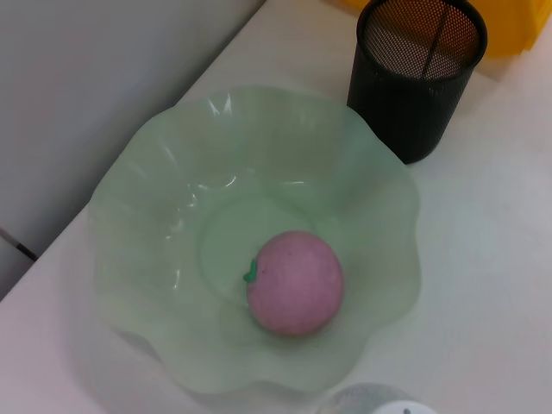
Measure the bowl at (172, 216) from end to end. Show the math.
Real span ≈ 20.8 cm
Edges: (93, 243), (415, 235)
Span in pixels = sqrt((415 - 93)^2 + (243 - 235)^2) = 322 px
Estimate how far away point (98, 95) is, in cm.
38.5
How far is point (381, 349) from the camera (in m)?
0.36
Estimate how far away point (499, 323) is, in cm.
36.1
